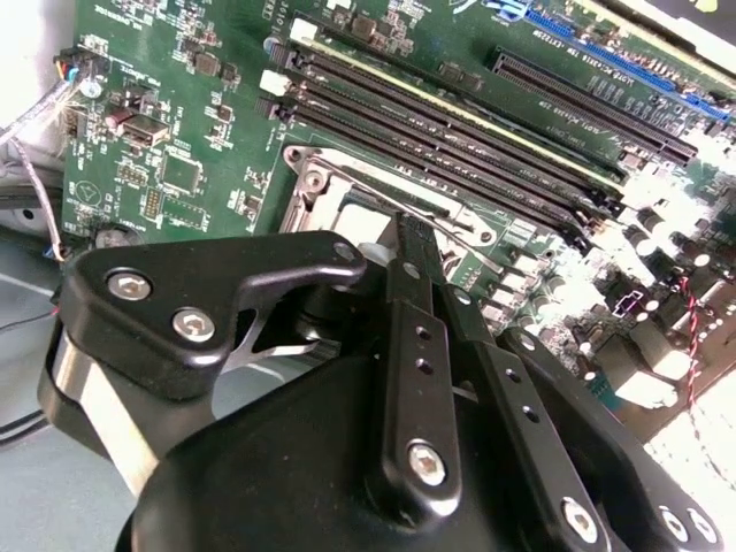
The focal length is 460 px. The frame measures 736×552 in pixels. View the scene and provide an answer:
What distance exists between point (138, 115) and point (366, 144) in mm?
96

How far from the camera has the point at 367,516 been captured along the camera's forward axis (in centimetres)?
6.1

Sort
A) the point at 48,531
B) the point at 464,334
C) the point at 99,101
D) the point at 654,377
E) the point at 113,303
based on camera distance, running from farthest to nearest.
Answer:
1. the point at 654,377
2. the point at 99,101
3. the point at 48,531
4. the point at 464,334
5. the point at 113,303

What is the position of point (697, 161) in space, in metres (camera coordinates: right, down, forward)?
(0.139, -0.047, 0.189)

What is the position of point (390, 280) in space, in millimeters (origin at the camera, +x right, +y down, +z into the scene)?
(6, 2, 116)

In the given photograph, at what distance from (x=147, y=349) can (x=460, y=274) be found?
175mm

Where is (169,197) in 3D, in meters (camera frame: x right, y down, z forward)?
(-0.092, -0.036, 0.212)

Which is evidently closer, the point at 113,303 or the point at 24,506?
the point at 113,303

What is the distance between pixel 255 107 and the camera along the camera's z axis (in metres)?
0.17

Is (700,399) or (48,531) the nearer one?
(48,531)

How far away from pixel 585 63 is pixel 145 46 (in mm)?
172

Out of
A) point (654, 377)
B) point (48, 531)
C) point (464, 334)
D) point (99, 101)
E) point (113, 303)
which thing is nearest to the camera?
point (113, 303)

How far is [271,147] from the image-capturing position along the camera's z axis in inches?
7.74

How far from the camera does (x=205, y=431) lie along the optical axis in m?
0.06

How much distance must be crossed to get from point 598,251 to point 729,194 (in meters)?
0.06

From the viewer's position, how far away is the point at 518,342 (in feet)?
0.39

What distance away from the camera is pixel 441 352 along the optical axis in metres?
0.09

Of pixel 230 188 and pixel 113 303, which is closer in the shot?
pixel 113 303

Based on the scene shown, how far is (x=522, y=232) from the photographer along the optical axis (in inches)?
8.29

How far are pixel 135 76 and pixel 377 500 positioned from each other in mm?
192

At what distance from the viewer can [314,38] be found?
158 mm

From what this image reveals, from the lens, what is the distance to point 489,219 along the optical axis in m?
0.21

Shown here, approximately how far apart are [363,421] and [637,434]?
0.22 metres
